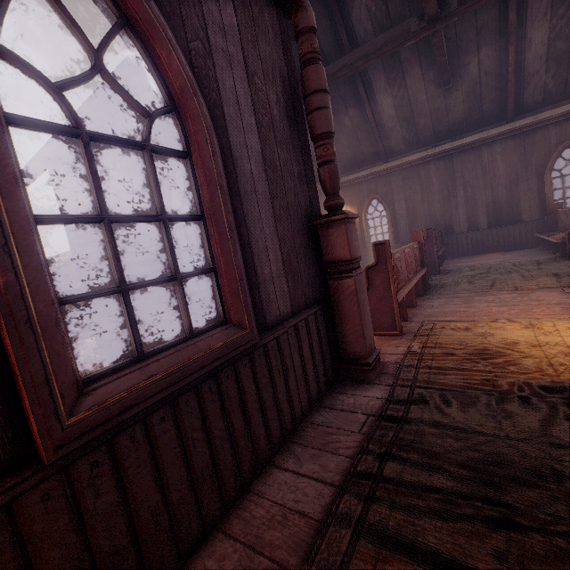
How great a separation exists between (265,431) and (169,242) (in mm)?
1424

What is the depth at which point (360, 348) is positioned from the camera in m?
2.85

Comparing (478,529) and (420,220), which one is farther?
(420,220)

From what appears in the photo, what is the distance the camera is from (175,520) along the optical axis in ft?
4.59

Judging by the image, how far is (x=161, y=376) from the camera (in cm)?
136

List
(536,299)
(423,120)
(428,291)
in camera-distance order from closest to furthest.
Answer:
1. (536,299)
2. (428,291)
3. (423,120)

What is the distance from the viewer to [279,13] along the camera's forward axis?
276 cm

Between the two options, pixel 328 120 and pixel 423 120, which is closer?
pixel 328 120

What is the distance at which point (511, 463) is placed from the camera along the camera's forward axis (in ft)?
5.21

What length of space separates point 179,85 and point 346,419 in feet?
8.48

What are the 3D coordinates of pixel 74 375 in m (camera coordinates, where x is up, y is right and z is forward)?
(-0.35, -0.81, 1.10)

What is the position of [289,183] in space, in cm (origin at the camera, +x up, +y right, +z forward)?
(94, 4, 263)

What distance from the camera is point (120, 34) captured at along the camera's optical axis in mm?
1553

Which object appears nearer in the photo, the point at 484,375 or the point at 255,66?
the point at 255,66

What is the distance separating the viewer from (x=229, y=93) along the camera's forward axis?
6.77ft

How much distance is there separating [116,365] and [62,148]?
5.63m

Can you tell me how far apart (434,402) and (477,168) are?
10.9 meters

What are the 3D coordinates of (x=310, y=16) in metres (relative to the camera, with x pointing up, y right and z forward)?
(2.42, 0.23, 2.57)

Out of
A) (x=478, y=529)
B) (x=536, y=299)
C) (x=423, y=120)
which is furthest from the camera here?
(x=423, y=120)

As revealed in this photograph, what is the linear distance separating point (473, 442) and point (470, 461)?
0.59 feet

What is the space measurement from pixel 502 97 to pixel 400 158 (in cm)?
337

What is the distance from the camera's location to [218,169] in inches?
70.6

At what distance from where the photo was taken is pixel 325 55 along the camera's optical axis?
362 inches
